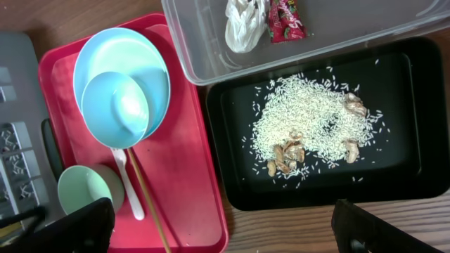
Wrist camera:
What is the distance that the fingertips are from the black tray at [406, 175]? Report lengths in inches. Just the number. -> 12.7
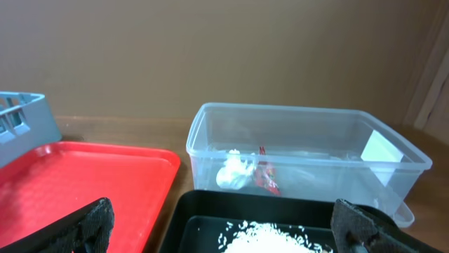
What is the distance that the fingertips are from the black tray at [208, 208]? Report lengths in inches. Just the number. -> 9.5
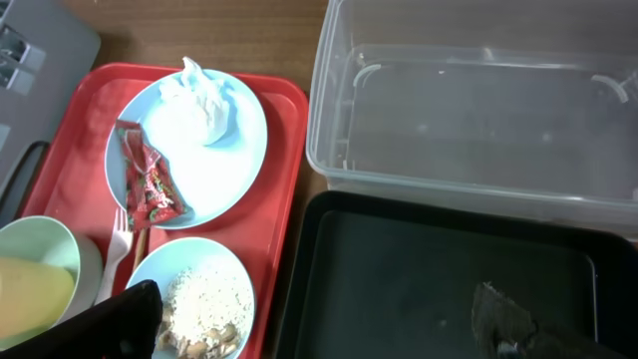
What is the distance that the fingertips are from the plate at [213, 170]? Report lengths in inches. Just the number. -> 11.1
